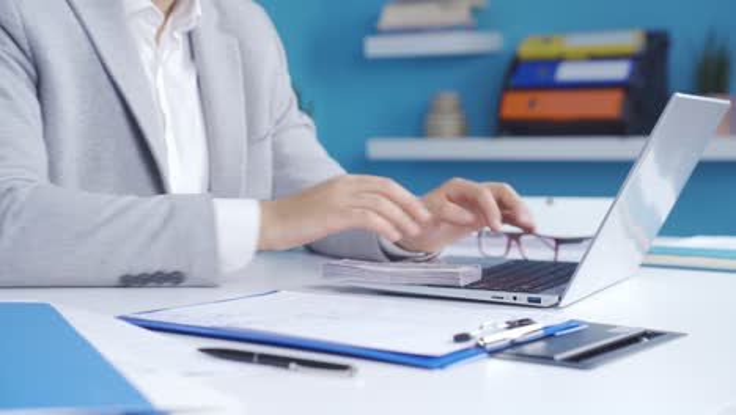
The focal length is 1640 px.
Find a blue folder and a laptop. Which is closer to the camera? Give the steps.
Blue folder: pixel (331, 346), depth ≈ 108.3 cm
Laptop: pixel (615, 227), depth ≈ 131.7 cm
Comparison: 108.3 < 131.7
Closer to the camera: blue folder
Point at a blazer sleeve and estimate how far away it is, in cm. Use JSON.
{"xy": [309, 164], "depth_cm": 181.5}
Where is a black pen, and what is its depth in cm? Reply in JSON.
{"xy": [280, 360], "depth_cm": 105.0}
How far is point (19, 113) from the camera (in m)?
1.470
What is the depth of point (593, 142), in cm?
288.0
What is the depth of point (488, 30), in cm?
316.4
